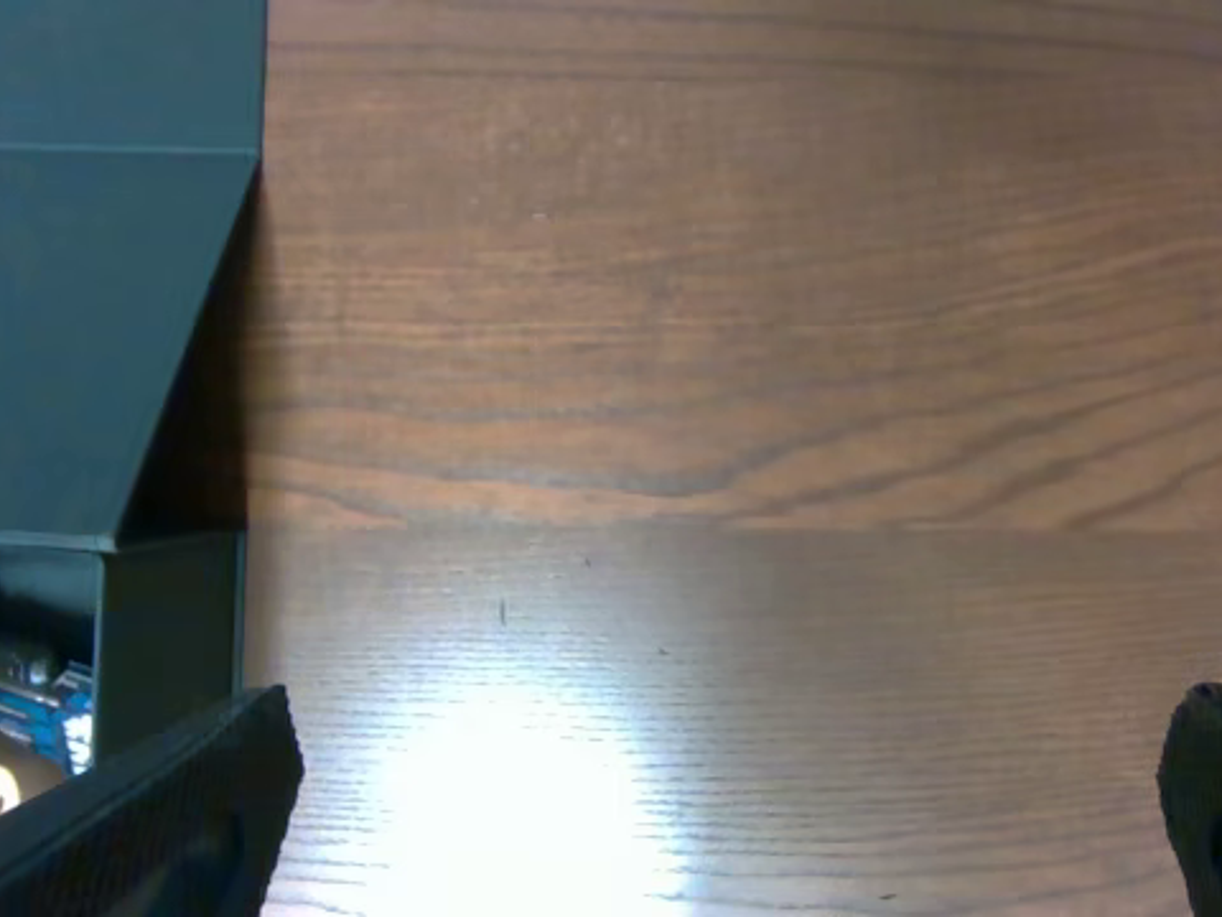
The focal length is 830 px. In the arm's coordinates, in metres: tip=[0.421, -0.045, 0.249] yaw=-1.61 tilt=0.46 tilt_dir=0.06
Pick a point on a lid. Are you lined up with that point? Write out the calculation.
Lid: pixel (67, 105)
Going straight down, the gripper lands at: (715, 552)
Error right in the picture ≈ -0.295 m
Error up in the picture ≈ 0.197 m
Picture right, in the arm's axes = (cos(yaw), sin(yaw)) = (cos(-1.61), sin(-1.61)) = (-0.039, -0.999)
Picture up, in the arm's axes = (-sin(yaw), cos(yaw)) = (0.999, -0.039)
Move = error right · picture right + error up · picture up = -0.295 · (-0.039, -0.999) + 0.197 · (0.999, -0.039) = (0.208, 0.287) m
New position = tip + move = (0.421, -0.045) + (0.208, 0.287) = (0.629, 0.242) m
Length of the move = √(0.208² + 0.287²) = 0.354 m
Lined up (within 0.02 m)? 0.354 ≥ 0.02, so no
